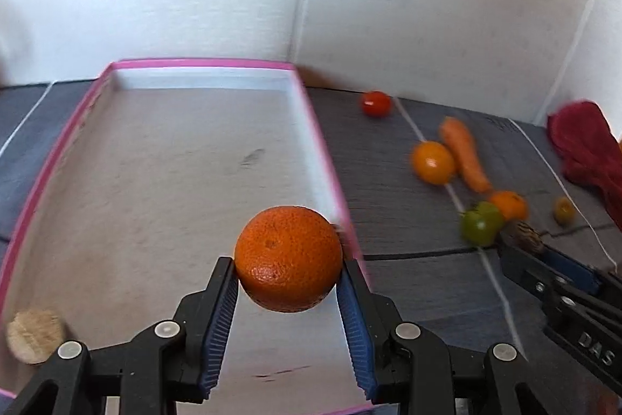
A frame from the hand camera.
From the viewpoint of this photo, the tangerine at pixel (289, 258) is 10.2 centimetres away.
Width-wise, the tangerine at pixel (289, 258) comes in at 3.8 centimetres.
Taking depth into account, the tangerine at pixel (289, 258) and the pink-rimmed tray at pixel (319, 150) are 13.3 centimetres apart.
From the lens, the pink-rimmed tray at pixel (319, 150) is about 22.6 centimetres away.
